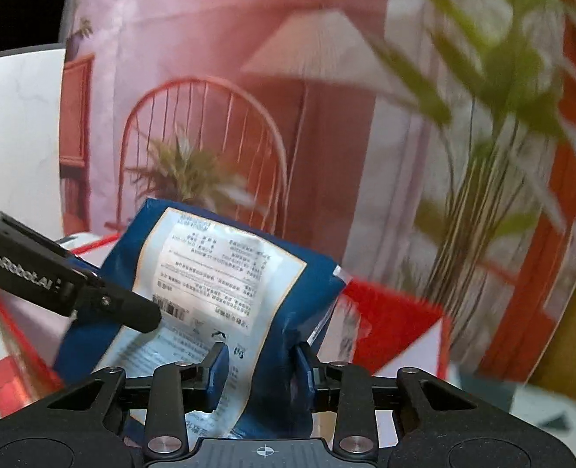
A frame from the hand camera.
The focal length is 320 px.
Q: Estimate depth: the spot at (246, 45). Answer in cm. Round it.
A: ~49 centimeters
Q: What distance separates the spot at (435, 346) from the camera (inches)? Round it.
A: ~9 inches
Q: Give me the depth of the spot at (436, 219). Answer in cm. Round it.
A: ~45 centimeters
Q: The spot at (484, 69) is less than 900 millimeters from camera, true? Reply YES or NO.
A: YES
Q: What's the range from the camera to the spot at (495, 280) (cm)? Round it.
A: ~43 centimeters
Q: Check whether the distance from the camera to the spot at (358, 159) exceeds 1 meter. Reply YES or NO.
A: NO
